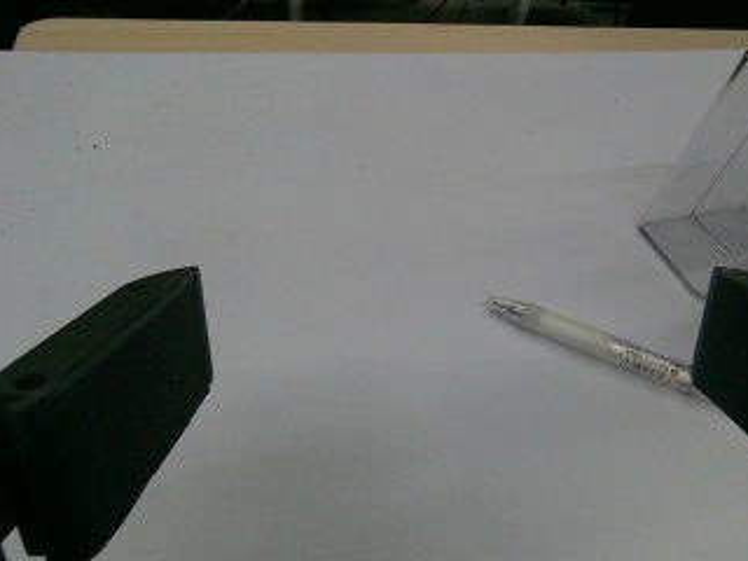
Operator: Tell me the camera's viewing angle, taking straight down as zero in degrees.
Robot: 41 degrees
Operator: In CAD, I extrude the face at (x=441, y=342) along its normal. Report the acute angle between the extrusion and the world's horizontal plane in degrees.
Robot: 90 degrees
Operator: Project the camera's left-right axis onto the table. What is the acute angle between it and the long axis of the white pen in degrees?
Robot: 25 degrees
